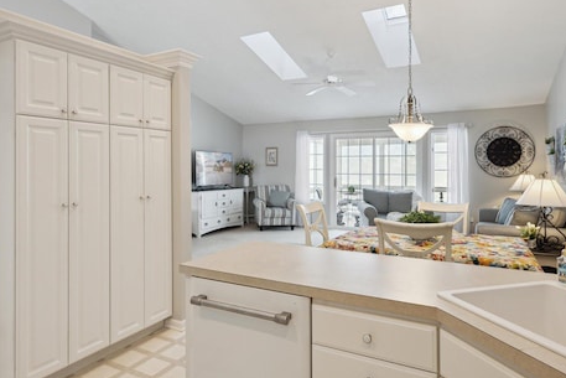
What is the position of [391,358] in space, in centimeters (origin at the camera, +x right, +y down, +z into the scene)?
(31, 49, 110)

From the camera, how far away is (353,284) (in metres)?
1.23

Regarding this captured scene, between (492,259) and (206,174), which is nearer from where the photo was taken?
(492,259)

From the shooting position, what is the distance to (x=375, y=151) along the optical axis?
7.38 m

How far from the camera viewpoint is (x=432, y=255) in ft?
7.81

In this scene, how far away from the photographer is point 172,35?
4.89 metres

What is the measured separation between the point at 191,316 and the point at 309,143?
6.63m

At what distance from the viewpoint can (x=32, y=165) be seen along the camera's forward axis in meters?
1.98

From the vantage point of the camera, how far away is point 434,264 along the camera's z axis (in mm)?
1507

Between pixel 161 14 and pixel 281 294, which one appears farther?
pixel 161 14

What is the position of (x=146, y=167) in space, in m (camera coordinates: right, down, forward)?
(-1.00, -0.16, 2.67)

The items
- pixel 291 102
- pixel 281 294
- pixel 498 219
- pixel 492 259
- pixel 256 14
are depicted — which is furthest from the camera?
pixel 291 102

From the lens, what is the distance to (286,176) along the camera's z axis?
26.9ft

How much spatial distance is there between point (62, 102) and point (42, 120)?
16cm

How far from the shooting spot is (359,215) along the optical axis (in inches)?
281

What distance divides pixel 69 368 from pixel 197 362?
1.34 meters

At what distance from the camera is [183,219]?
290 centimetres

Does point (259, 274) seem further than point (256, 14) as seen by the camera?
No

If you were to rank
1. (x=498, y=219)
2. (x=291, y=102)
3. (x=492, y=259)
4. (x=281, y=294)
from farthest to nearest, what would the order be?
(x=291, y=102), (x=498, y=219), (x=492, y=259), (x=281, y=294)

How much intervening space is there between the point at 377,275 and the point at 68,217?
1.82 m

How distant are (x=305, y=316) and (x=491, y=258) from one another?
1646 millimetres

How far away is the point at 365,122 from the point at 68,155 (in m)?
6.03

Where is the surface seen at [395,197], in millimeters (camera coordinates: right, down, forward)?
(2027, 142, 6684)
